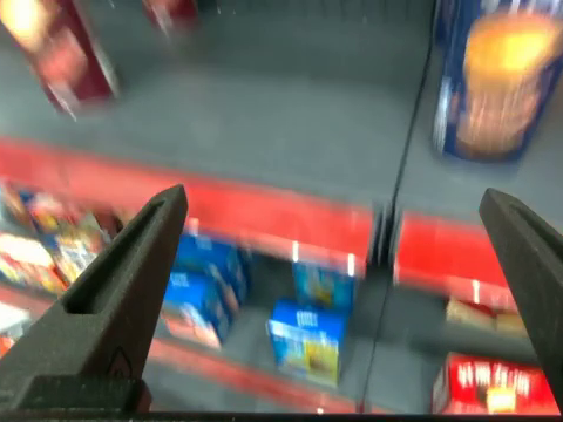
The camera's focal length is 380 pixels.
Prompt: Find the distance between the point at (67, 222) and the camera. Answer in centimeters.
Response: The depth at the point at (67, 222) is 73.6 cm.

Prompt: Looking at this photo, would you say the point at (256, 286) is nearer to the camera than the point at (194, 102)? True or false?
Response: false

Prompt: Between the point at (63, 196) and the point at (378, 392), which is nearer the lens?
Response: Out of the point at (378, 392) and the point at (63, 196), closest to the camera is the point at (63, 196).

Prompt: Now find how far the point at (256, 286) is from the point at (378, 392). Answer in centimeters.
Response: The direct distance between the point at (378, 392) and the point at (256, 286) works out to 25.7 cm.

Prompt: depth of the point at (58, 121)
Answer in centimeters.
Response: From where the picture was taken, the point at (58, 121) is about 37.0 cm away.

